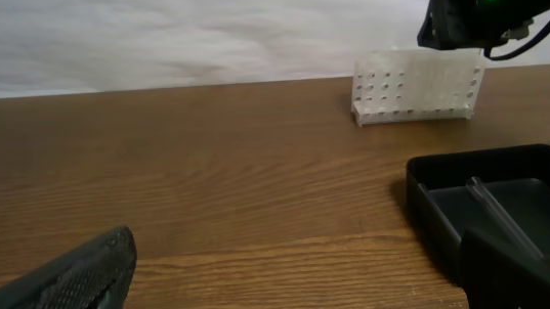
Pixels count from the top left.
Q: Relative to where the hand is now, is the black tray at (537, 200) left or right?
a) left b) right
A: b) right
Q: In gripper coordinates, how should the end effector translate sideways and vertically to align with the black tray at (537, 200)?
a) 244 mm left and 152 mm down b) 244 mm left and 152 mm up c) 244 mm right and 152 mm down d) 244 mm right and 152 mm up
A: c) 244 mm right and 152 mm down
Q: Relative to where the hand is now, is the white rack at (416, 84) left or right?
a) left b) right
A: b) right
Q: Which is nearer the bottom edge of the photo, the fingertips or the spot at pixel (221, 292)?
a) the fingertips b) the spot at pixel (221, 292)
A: b) the spot at pixel (221, 292)
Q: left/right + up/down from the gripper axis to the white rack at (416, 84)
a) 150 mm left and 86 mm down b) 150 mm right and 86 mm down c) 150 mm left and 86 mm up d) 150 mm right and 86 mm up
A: b) 150 mm right and 86 mm down
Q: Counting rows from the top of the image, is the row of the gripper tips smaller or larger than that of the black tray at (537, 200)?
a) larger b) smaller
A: a) larger
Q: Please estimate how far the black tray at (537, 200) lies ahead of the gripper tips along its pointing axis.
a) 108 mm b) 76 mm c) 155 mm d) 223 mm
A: d) 223 mm
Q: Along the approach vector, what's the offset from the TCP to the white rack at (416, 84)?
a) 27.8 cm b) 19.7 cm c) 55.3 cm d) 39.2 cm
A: d) 39.2 cm
